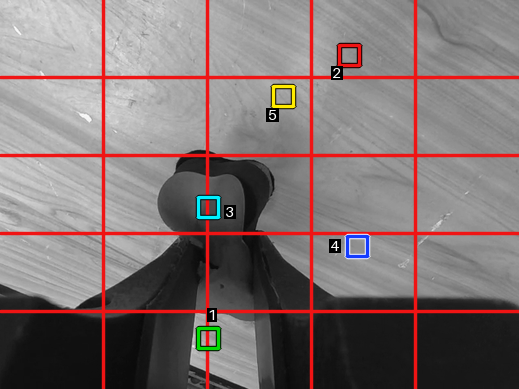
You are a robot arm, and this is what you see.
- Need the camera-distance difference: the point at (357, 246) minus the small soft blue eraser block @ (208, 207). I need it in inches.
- 3.3 in
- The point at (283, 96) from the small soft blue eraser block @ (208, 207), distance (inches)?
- 3.0 in
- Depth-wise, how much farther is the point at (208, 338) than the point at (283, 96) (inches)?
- 2.8 in
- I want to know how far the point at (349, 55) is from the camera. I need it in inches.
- 6.0 in
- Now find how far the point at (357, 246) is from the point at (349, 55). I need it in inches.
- 4.0 in
